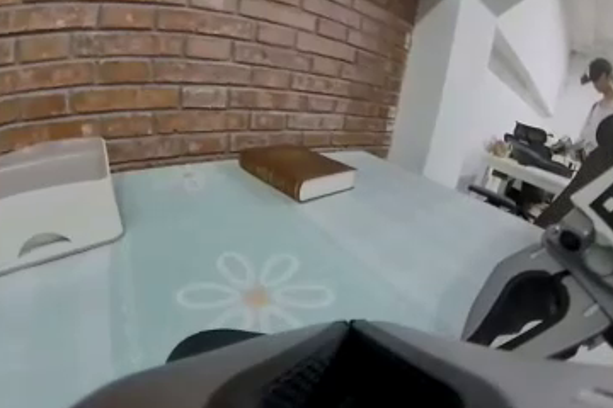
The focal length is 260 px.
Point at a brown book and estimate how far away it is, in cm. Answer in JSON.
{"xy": [297, 170], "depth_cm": 47.1}
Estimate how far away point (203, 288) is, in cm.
24.0
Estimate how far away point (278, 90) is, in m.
0.68
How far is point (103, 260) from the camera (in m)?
0.23
